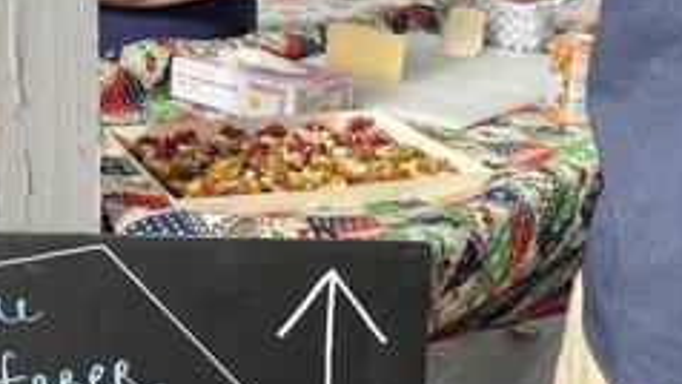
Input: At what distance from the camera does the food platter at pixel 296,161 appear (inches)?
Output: 78.1in
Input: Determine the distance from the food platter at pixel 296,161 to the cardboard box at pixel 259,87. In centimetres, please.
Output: 20.3cm
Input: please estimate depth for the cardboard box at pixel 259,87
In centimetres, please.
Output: 216.0cm
